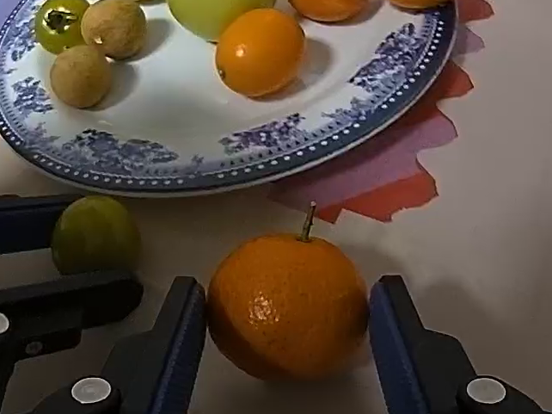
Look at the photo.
(1) For the longest reach from an image edge to the blue-patterned plate at (409, 64), should the arm enter from the right or left edge?
A: right
B: left
Solution: B
(2) With the camera held level facing north, which way from centre lies the blue-patterned plate at (409, 64), east or west?
A: west
B: east
Solution: B
